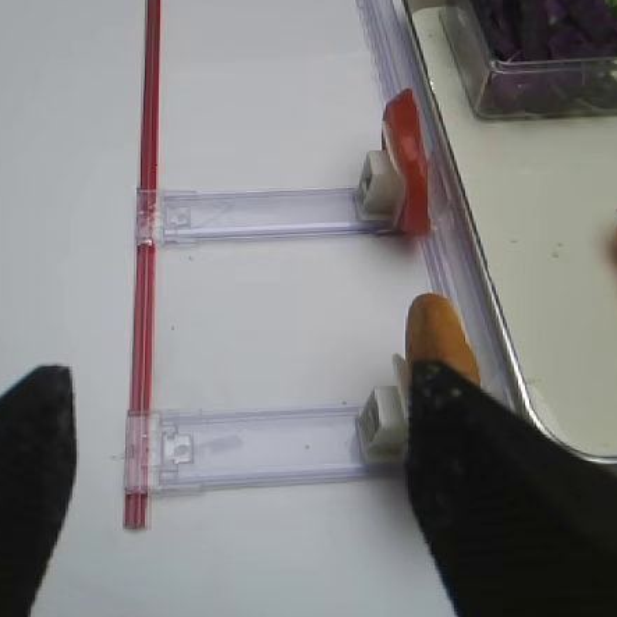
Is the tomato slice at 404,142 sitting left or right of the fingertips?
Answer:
right
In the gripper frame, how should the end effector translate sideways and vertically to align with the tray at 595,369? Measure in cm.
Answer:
right 18.6 / down 11.5
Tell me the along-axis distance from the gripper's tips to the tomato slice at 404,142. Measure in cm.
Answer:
25.7
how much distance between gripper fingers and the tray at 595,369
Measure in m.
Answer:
0.299
